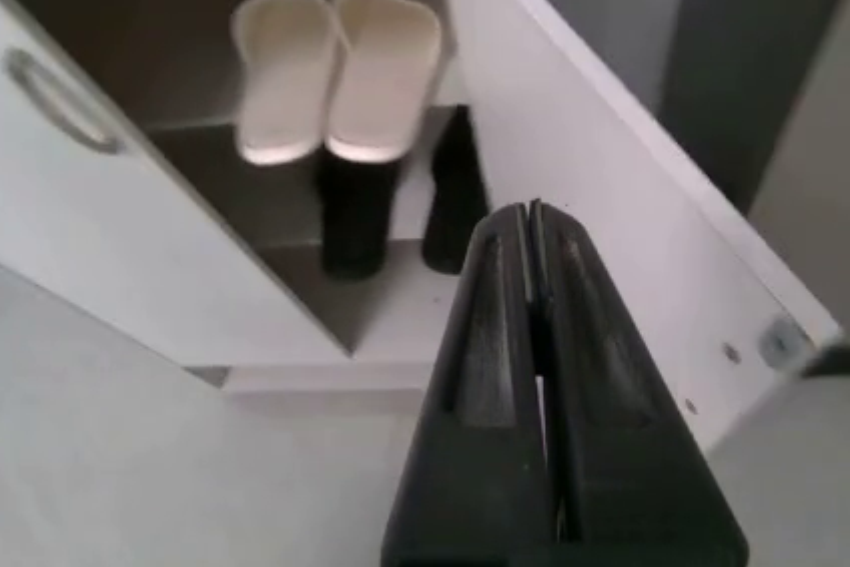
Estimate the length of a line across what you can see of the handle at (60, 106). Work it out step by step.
Real size ≈ 9.5 cm
Opposite edges: (7, 53), (107, 153)
Size in pixels = sqrt((107 - 7)^2 + (153 - 53)^2) = 141 px
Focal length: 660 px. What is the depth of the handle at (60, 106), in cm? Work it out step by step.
Distance from the camera = focal length * real size / size in pixels = 660 * 9.5 / 141 = 44.5 cm
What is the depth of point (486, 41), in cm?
37.5
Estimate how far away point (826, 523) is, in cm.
93.9
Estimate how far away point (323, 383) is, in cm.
107.1
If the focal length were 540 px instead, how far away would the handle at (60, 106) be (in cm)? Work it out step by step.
Distance from the camera = focal length * real size / size in pixels = 540 * 9.5 / 141 = 36.4 cm
